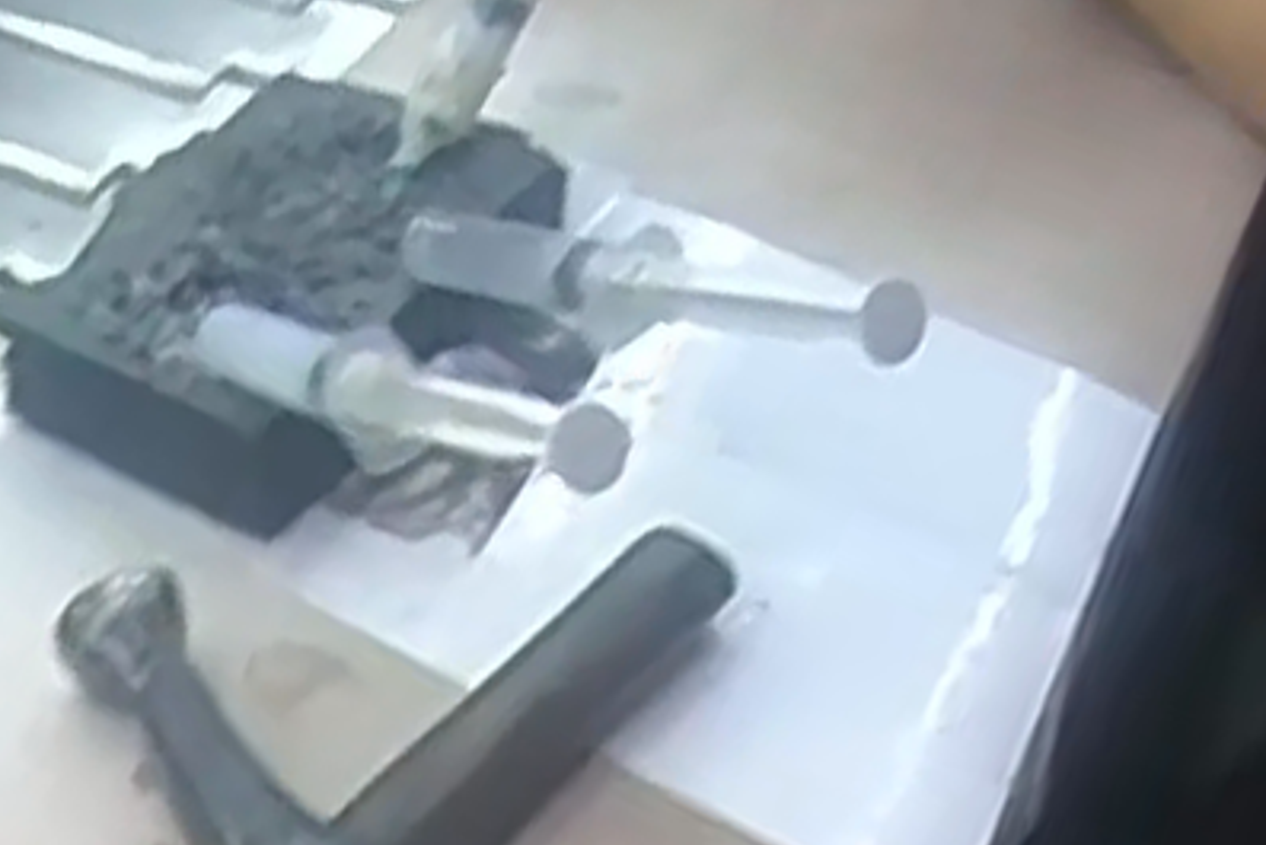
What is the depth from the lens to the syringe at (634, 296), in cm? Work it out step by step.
Edge pixels: (402, 248), (927, 330)
True span across the line of sight ≈ 10.7 cm
Span in the image = √((927 − 402)² + (330 − 248)²) = 531 px
Focal length ≈ 2270 px
Depth = focal length × true span ÷ span in the image = 2270 × 10.7 ÷ 531 = 45.7 cm
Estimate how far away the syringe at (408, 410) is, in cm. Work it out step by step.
Edge pixels: (190, 338), (626, 462)
True span across the line of sight ≈ 8.7 cm
Span in the image = √((626 − 190)² + (462 − 338)²) = 453 px
Depth = focal length × true span ÷ span in the image = 2270 × 8.7 ÷ 453 = 43.6 cm
